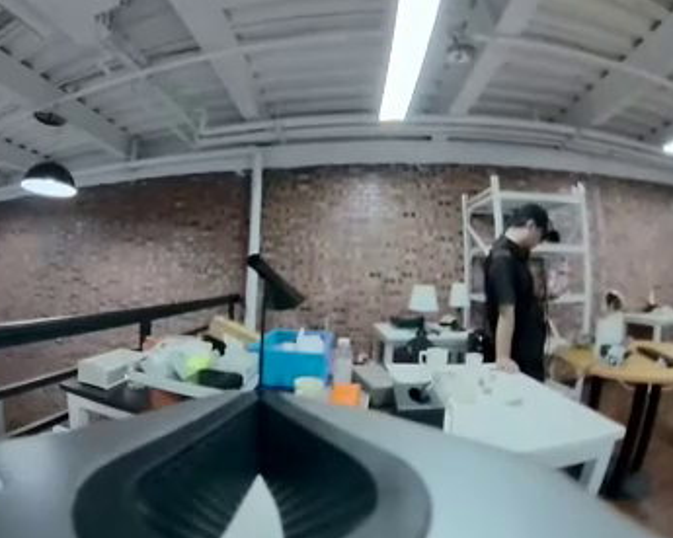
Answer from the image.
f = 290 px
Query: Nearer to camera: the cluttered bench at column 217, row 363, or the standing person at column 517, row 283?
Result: cluttered bench
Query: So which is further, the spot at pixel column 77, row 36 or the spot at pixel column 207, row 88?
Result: spot at pixel column 207, row 88
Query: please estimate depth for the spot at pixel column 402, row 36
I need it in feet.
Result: 4.2
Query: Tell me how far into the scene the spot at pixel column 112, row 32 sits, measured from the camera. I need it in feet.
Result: 4.1
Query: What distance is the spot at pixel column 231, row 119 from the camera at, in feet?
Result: 9.6
